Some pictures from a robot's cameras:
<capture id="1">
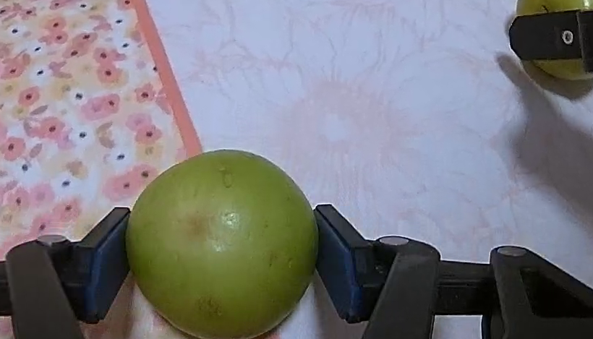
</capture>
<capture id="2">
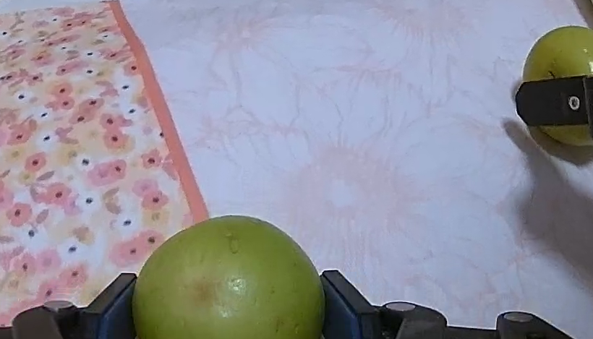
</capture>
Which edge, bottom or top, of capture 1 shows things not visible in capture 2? bottom
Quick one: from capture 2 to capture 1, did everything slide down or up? up
